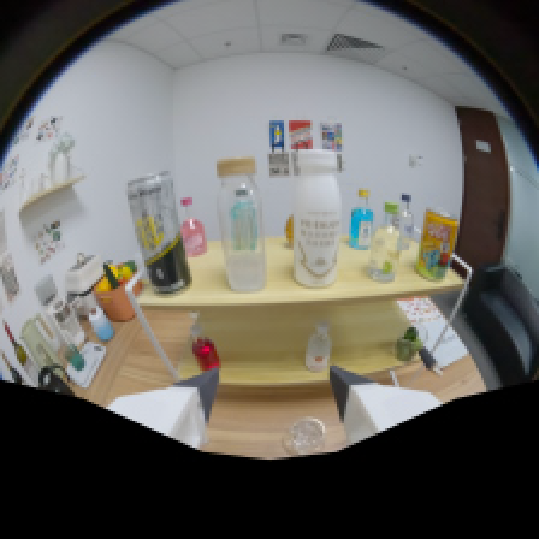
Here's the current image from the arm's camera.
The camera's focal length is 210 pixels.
<question>If a divider were set up midway between the red bottle at column 205, row 350 and the white bottle at column 316, row 193, which compartment would the red bottle at column 205, row 350 end up in, from the camera's view: left or right?</question>
<answer>left</answer>
<question>Suppose the white bottle at column 316, row 193 is dragged straight away from the red bottle at column 205, row 350. Which way does it move in the camera's view, left or right?</question>
<answer>right</answer>
<question>Which side of centre, right or left, is the only one the blue bottle at column 362, row 220 is absent from?</question>
<answer>left</answer>
<question>If a level laser beam moves downward across the image from its top, which of the blue bottle at column 362, row 220 or the red bottle at column 205, row 350 does it cross first?</question>
<answer>the blue bottle</answer>
<question>Would the white bottle at column 316, row 193 need a longer hook than the red bottle at column 205, row 350 to pull it in to the camera?</question>
<answer>no</answer>
